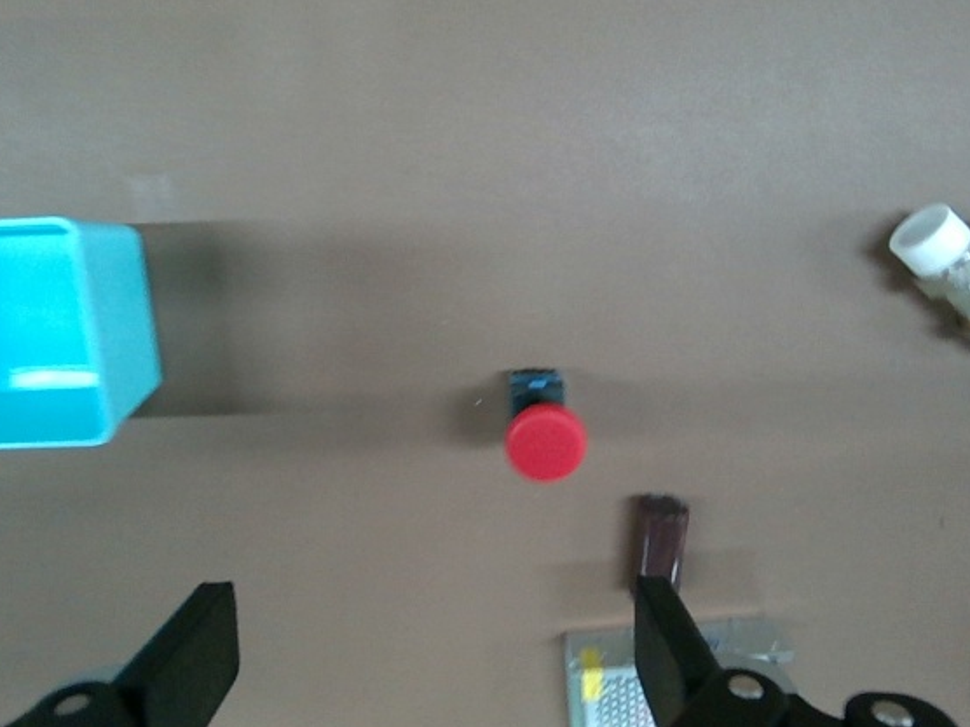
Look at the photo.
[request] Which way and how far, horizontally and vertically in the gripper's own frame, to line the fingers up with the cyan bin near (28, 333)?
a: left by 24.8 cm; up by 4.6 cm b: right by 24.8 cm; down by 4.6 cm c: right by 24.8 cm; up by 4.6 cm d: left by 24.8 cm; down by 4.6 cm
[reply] a: left by 24.8 cm; up by 4.6 cm
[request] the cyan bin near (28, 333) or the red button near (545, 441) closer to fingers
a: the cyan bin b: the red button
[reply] b: the red button
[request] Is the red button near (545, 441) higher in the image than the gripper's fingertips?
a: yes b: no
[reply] a: yes
